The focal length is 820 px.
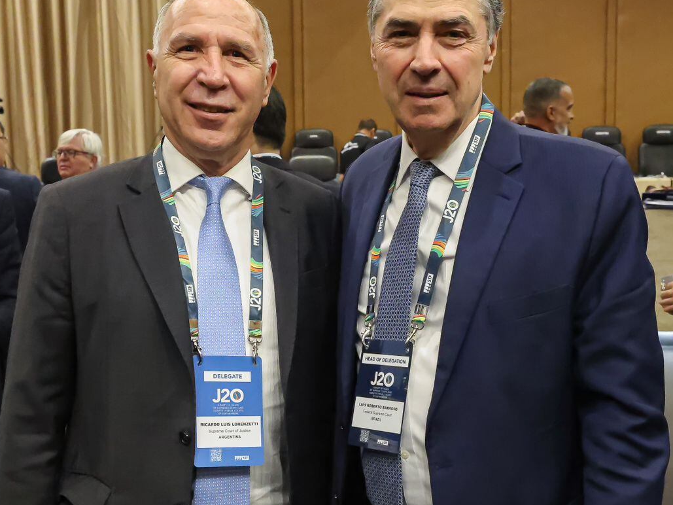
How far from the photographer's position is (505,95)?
1083 cm

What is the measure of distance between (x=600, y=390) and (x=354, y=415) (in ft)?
1.41

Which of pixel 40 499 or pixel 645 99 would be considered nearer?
pixel 40 499

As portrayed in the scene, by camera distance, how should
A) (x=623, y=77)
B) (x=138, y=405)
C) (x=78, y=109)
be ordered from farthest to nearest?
(x=623, y=77)
(x=78, y=109)
(x=138, y=405)

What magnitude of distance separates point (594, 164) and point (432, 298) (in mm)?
360

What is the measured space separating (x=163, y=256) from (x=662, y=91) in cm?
1064

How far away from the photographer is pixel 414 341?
1.45m

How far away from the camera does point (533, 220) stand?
1408mm

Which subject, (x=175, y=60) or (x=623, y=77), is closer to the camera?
(x=175, y=60)

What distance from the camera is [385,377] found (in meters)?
1.45

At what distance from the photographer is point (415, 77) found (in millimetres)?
1483

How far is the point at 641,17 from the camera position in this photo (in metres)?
10.7

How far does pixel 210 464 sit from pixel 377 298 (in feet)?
1.36

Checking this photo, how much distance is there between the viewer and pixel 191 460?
4.62 ft

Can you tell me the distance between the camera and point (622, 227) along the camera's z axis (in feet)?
4.55

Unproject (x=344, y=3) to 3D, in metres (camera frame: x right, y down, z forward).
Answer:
(0.10, -3.17, 10.50)

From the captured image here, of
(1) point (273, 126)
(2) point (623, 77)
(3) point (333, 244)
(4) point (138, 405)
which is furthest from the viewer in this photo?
(2) point (623, 77)

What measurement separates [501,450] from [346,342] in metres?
0.34

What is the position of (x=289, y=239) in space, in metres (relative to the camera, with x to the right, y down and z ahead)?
(-0.09, -0.03, 1.58)

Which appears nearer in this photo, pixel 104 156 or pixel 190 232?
pixel 190 232

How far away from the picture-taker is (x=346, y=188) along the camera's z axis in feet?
5.83

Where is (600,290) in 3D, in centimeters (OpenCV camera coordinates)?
(44, 6, 138)

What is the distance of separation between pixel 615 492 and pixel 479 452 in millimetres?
227
